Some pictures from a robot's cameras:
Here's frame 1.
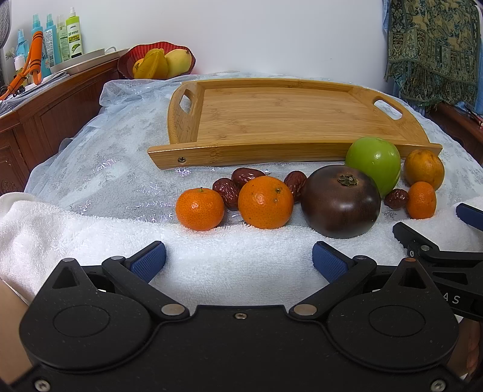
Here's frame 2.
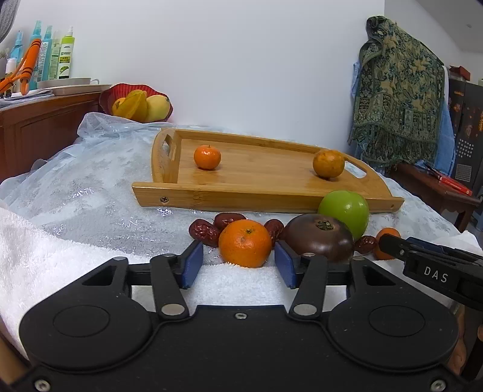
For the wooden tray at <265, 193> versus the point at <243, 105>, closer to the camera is the wooden tray at <265, 193>.
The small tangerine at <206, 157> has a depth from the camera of 29 cm.
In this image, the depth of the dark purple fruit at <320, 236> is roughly 17 cm.
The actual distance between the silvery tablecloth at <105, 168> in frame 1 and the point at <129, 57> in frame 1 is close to 48 cm.
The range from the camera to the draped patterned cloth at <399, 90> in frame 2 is 71 cm.
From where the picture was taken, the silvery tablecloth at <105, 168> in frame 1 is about 23 cm away.
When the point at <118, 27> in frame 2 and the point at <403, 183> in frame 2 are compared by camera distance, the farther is the point at <403, 183> in frame 2.
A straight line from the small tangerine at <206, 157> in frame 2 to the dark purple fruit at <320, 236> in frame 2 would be 18 cm long.
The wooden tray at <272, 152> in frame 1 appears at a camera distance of 21 cm.
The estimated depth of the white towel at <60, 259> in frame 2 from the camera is 12 cm.
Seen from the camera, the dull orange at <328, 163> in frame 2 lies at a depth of 33 cm.
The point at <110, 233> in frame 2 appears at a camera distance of 17 cm.
